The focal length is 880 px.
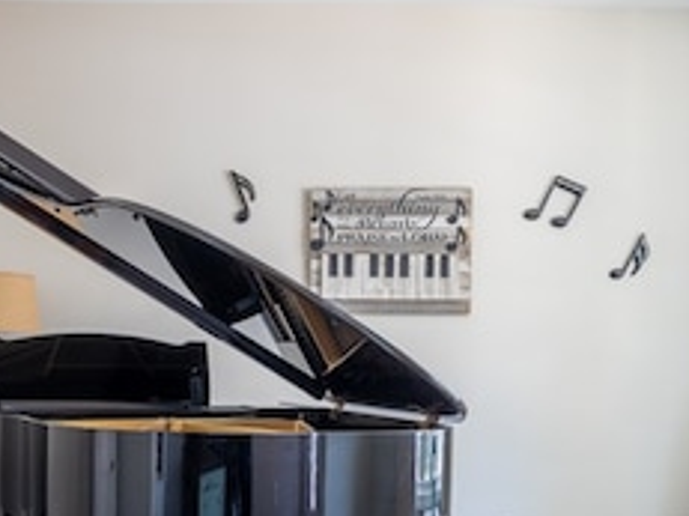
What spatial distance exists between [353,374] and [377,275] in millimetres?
1443

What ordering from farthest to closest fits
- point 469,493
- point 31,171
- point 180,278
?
point 469,493
point 180,278
point 31,171

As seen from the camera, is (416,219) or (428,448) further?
(416,219)

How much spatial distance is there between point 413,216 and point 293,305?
1.73 metres

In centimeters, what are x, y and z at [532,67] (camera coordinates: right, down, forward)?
(82, -80, 393)

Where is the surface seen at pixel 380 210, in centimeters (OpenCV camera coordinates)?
(16, -19, 387)

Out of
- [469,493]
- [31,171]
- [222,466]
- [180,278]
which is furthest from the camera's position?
[469,493]

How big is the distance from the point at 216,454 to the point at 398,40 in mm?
2712

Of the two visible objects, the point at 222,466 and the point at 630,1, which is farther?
the point at 630,1

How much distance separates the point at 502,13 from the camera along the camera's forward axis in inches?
156

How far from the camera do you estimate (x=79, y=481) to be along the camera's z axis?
179 centimetres

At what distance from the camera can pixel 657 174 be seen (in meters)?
3.83

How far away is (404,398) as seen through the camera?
234 centimetres

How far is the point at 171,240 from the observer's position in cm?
222

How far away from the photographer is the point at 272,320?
7.89 feet

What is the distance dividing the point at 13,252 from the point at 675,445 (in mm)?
3044

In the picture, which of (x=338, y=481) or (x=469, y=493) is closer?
(x=338, y=481)

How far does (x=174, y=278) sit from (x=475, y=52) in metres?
2.06

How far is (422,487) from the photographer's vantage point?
5.86 feet

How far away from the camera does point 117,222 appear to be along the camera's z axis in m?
2.15

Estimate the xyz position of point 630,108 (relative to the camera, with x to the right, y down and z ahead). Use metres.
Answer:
(1.24, -0.62, 3.87)

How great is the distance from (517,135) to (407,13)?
0.71 metres

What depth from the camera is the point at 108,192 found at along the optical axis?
13.1 ft
